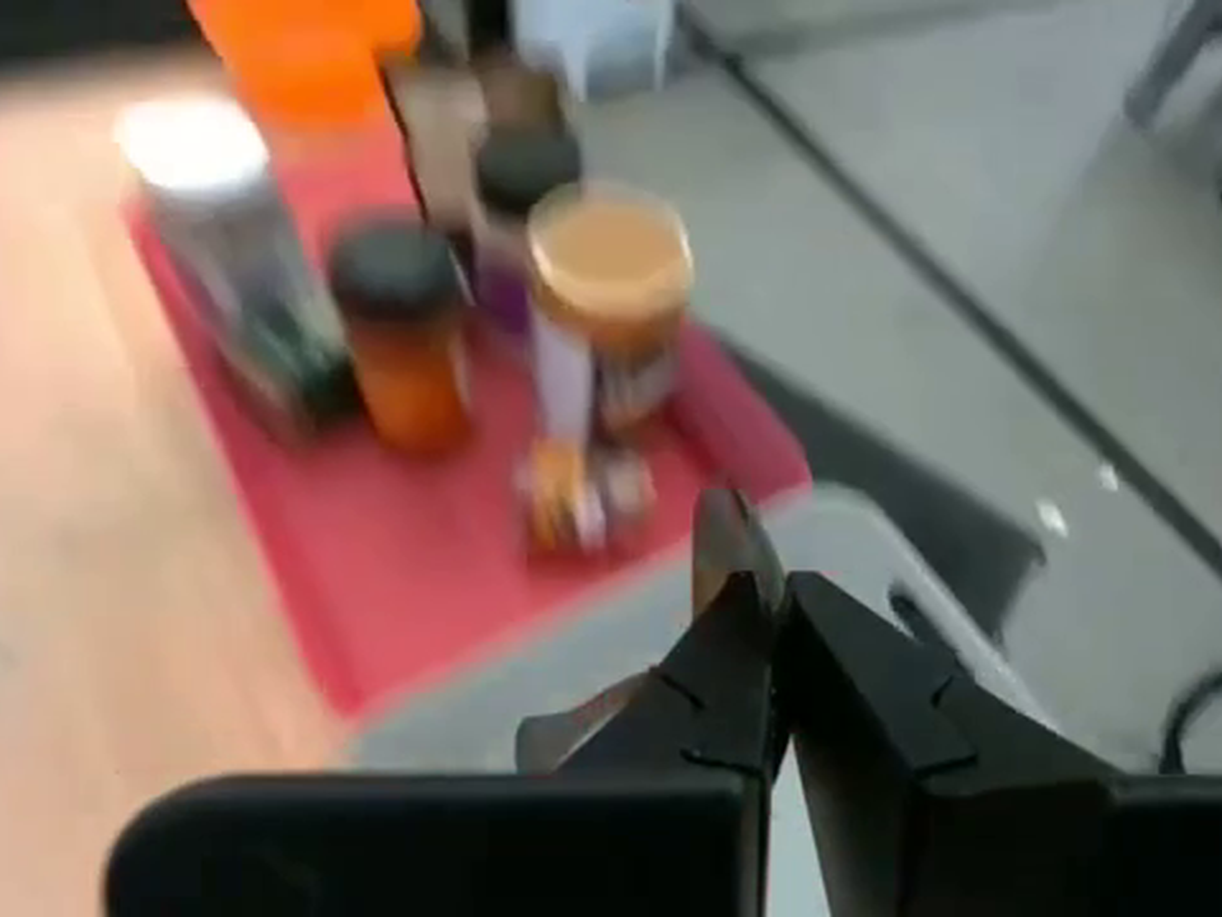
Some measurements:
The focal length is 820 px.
When swapping the white-capped bottle @ [220, 217] and the tan-lidded jar @ [609, 268], which object travels toward the right of the frame: the tan-lidded jar @ [609, 268] or the white-capped bottle @ [220, 217]?
a) the white-capped bottle b) the tan-lidded jar
a
If you stood behind the lens, would the white-capped bottle @ [220, 217] be on your right compared to the dark-lidded orange jar @ [406, 332]?
a) no b) yes
a
Camera's view: is rightward or leftward the way to push the tan-lidded jar @ [609, 268] so it ends up touching the dark-lidded orange jar @ [406, 332]?
a) rightward b) leftward
b
